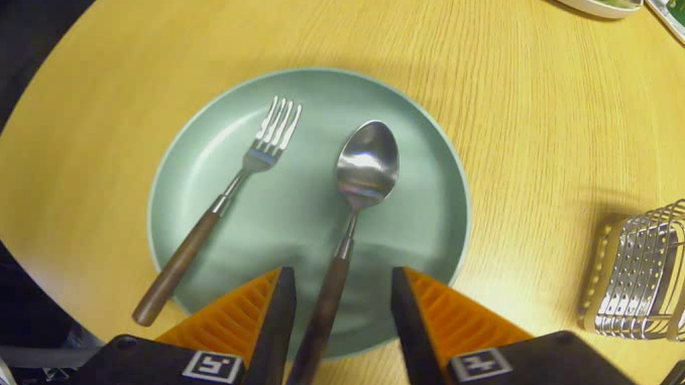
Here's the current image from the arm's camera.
Input: Is the plate seen at (217, 133) nearer the camera than pixel (433, 305), or is it the reverse?
Output: pixel (433, 305)
Input: Is pixel (81, 22) nearer the camera than pixel (485, 169), or is it the reverse?
Output: pixel (485, 169)
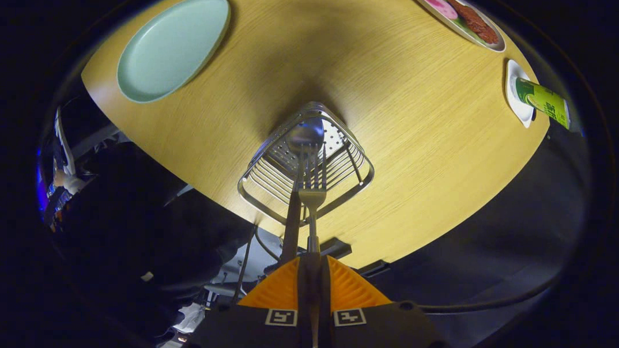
Input: Is pixel (174, 124) nearer the camera than pixel (385, 75), or is it the reverse?
Output: pixel (385, 75)
